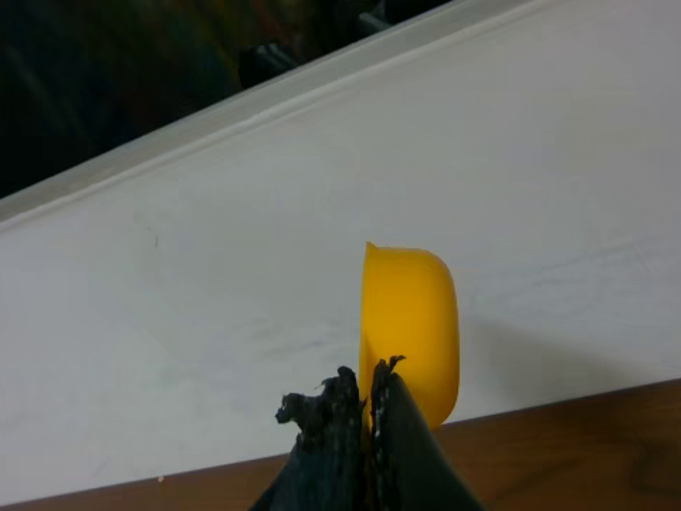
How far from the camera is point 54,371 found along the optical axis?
0.528 metres

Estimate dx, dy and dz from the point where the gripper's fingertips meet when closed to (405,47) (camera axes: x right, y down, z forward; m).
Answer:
(0.045, -0.189, 0.244)

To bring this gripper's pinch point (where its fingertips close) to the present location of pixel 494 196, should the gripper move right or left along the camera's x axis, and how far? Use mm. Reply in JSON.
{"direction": "right", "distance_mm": 123}

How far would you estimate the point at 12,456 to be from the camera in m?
0.607

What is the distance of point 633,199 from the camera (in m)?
0.356

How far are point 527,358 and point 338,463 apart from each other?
16.27 inches

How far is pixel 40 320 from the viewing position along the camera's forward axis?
0.500 m

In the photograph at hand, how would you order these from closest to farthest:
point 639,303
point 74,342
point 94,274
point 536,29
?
point 536,29, point 639,303, point 94,274, point 74,342

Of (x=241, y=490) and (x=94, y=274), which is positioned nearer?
(x=94, y=274)

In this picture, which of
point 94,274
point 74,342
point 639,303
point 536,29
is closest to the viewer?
point 536,29

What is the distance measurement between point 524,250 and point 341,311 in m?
0.174

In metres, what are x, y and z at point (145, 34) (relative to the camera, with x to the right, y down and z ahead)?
(-0.564, -0.639, 1.341)

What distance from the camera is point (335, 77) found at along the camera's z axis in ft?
1.172

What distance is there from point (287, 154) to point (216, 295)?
161 millimetres

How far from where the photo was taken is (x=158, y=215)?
0.424 meters

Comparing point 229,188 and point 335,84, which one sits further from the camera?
point 229,188

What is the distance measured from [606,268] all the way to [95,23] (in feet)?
4.880

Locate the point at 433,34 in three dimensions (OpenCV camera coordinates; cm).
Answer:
(6.8, -16.1, 33.1)

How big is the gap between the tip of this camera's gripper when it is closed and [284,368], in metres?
0.398

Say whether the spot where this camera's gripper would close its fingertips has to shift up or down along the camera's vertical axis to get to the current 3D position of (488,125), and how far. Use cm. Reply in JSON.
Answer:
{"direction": "up", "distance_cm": 13.4}

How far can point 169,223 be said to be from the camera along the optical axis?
427mm

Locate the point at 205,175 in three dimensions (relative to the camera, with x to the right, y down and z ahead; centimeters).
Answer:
(-11.7, -6.9, 40.1)

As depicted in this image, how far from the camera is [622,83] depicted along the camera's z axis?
32.3 cm

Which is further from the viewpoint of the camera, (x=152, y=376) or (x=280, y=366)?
(x=152, y=376)

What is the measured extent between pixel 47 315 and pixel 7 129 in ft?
3.558

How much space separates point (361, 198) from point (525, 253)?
14.8 centimetres

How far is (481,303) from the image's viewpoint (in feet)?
1.360
